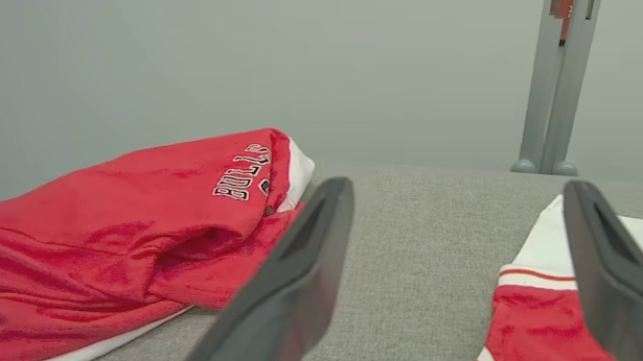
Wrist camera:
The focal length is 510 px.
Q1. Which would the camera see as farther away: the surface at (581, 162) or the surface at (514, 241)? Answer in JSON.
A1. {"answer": "surface at (581, 162)"}

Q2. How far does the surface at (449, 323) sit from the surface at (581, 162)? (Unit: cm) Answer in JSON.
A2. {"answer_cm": 58.5}

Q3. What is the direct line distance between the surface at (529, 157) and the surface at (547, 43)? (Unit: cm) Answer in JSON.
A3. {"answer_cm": 18.1}

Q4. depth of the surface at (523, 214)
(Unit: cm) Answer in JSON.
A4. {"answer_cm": 38.2}

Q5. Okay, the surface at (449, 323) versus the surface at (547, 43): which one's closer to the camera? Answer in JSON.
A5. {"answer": "surface at (449, 323)"}

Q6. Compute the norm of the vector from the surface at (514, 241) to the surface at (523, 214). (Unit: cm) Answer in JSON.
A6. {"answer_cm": 4.5}

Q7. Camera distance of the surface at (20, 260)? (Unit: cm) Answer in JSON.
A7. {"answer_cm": 31.3}

